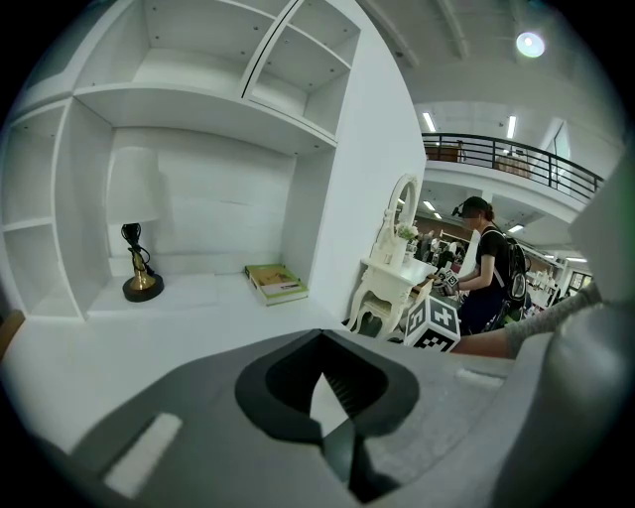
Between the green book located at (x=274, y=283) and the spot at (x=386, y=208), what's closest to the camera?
The green book located at (x=274, y=283) is nearer the lens.
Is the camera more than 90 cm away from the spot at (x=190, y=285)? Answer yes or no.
No
